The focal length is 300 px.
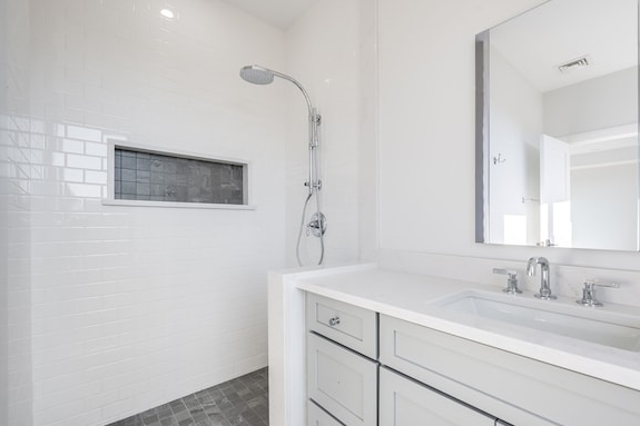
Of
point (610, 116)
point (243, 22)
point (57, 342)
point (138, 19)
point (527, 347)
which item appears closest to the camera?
point (527, 347)

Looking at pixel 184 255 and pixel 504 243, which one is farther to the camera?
pixel 184 255

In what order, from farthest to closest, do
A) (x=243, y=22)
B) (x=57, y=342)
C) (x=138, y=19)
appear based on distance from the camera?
(x=243, y=22) > (x=138, y=19) > (x=57, y=342)

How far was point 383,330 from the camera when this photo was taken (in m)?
1.03

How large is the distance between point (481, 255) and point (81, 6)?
8.30 ft

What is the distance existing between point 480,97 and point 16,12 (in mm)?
1906

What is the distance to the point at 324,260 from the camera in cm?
218

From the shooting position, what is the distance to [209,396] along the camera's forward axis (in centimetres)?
199

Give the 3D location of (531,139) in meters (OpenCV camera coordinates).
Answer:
(0.85, -0.29, 1.21)

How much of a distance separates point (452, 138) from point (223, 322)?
76.5 inches

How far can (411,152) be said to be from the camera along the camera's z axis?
1636 mm

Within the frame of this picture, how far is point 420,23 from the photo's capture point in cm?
161

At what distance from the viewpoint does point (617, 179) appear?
1017 millimetres

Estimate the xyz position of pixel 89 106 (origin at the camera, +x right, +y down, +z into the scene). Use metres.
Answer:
(-1.32, -0.61, 1.72)

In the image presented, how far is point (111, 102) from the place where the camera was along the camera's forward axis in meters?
1.79

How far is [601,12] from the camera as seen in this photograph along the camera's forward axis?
1052 mm

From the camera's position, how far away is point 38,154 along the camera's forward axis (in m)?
1.56

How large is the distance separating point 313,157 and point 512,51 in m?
1.32

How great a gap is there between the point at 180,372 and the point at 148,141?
1545 mm

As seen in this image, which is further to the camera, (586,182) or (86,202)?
(86,202)

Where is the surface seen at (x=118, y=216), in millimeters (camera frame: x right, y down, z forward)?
(-1217, 23, 1796)

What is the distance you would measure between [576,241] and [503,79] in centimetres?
74

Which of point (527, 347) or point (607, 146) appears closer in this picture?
point (527, 347)
